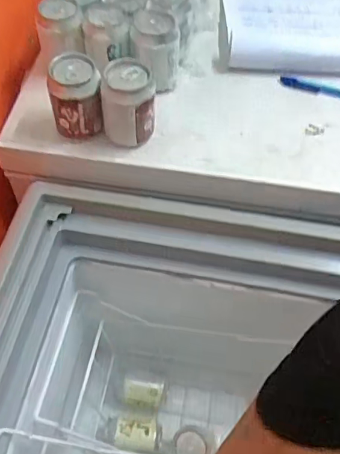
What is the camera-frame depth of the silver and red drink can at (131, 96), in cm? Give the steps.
Edges: (128, 56), (128, 147)
Real size across the view ≈ 11.1 cm
Size in the image = 147 - 56 = 91 px
Focal length ≈ 460 px
Depth = focal length * real size / size in the image = 460 * 11.1 / 91 = 56.1 cm
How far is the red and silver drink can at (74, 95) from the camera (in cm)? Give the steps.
Edges: (72, 51), (76, 138)
Real size across the view ≈ 10.8 cm
Size in the image = sqrt((76 - 72)^2 + (138 - 51)^2) = 87 px
Depth = focal length * real size / size in the image = 460 * 10.8 / 87 = 57.1 cm
